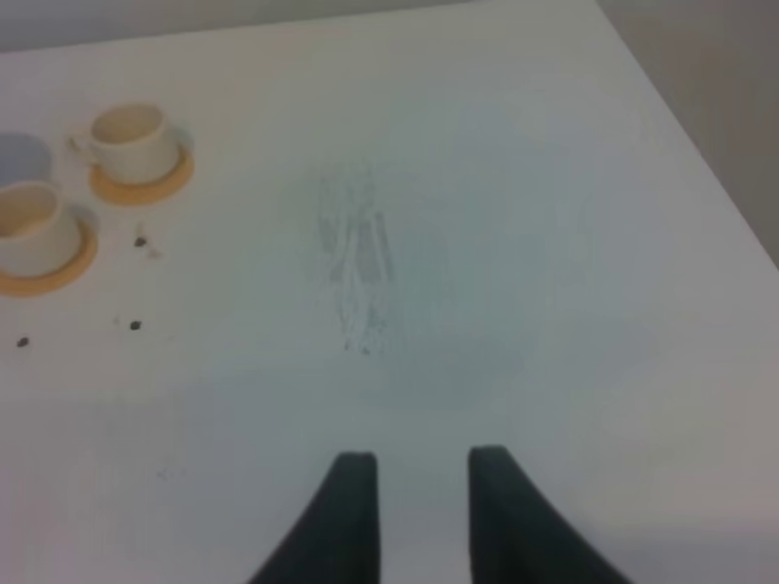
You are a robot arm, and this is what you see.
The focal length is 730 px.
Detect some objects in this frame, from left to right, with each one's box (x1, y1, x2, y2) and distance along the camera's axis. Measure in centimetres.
white cup: [0, 181, 82, 277]; 44.4 cm
round wooden coaster: [0, 220, 97, 298]; 47.5 cm
white cup: [68, 103, 180, 185]; 49.4 cm
round wooden coaster: [90, 147, 194, 206]; 52.5 cm

